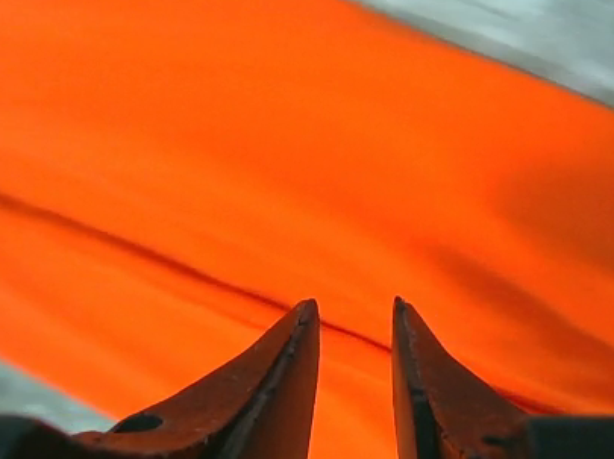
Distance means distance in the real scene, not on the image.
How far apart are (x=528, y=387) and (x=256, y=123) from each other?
13.7 cm

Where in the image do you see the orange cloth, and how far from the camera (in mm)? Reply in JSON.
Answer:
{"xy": [332, 138], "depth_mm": 203}

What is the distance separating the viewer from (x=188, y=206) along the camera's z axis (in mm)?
237

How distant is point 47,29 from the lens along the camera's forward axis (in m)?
0.231

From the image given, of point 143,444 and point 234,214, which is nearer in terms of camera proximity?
point 143,444

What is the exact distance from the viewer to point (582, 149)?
0.173 metres

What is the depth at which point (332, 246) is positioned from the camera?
218 millimetres

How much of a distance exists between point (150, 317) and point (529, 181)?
0.557ft

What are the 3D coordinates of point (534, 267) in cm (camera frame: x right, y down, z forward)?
(7.6, 1.3, 19.2)

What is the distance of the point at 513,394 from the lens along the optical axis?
0.215 m

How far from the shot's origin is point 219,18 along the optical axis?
20.2cm

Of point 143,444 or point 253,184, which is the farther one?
point 253,184

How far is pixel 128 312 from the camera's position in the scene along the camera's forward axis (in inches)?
10.65

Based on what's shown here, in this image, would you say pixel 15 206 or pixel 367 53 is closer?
pixel 367 53

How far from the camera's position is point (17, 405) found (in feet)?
1.104

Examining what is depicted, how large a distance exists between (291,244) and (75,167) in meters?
0.094

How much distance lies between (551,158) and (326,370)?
4.81 inches

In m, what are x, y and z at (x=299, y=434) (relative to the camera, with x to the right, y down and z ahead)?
(-0.001, 0.042, 0.121)
